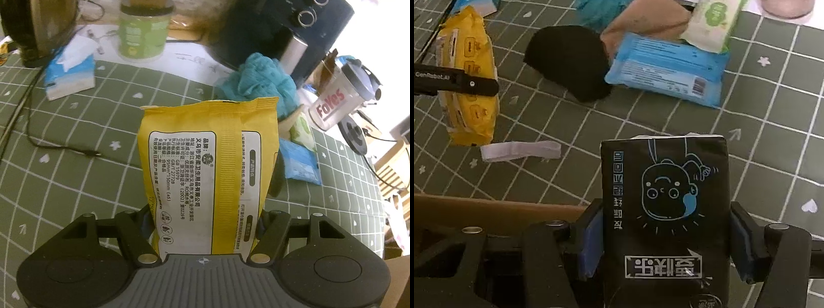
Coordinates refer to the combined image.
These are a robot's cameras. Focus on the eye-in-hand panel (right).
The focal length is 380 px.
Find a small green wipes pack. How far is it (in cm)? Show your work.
Pixel: (715, 15)
Edge pixels: (693, 10), (733, 27)
Apparent span = sqrt((733 - 693)^2 + (27 - 10)^2) = 43 px
Physical span ≈ 5.1 cm
Depth = focal length * physical span / apparent span = 380 * 5.1 / 43 = 45.1 cm
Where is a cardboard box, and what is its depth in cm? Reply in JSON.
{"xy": [435, 212], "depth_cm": 23.4}
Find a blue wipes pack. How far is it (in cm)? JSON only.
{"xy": [667, 70], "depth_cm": 40.2}
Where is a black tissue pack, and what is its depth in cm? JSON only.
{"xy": [667, 197], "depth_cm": 12.5}
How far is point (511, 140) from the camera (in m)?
0.43
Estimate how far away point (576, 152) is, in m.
0.40
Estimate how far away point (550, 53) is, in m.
0.42
